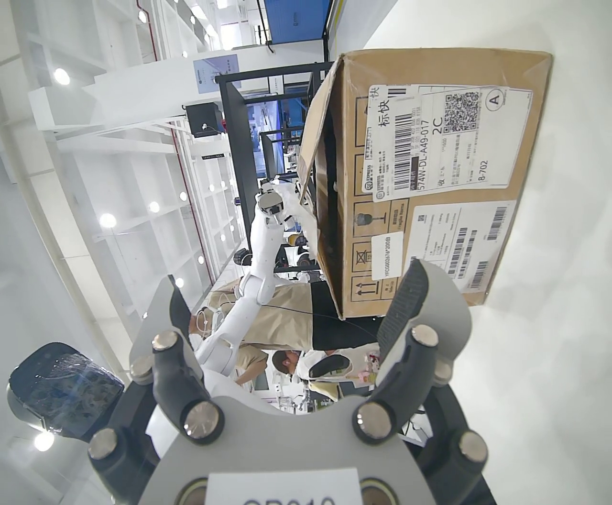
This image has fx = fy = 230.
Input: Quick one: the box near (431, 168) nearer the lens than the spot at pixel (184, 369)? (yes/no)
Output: No.
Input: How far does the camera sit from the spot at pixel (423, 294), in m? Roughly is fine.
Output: 0.08 m.
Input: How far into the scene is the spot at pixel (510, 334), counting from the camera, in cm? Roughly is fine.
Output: 22 cm.
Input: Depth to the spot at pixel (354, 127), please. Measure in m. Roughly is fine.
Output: 0.17 m.
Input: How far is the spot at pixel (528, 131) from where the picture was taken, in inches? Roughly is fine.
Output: 7 in.
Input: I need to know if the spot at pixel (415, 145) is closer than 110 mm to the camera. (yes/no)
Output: No.
